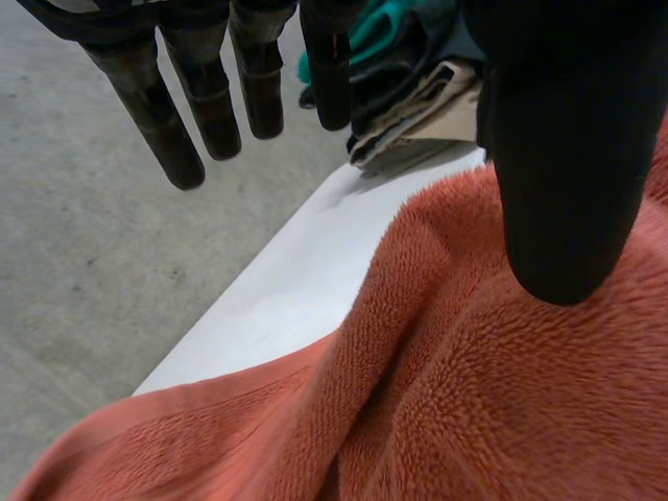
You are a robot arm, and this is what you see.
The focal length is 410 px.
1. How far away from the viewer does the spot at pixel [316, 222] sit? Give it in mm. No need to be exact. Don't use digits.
six hundred forty-eight millimetres
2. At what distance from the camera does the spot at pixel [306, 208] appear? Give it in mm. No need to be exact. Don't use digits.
seven hundred eighty-two millimetres
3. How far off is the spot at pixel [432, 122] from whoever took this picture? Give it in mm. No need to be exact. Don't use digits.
four hundred sixty-seven millimetres
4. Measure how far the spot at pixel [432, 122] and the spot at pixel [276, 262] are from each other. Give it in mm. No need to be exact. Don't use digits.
two hundred ninety-six millimetres
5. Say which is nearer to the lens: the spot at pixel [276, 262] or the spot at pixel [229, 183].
the spot at pixel [276, 262]
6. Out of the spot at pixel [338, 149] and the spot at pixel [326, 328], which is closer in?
the spot at pixel [326, 328]
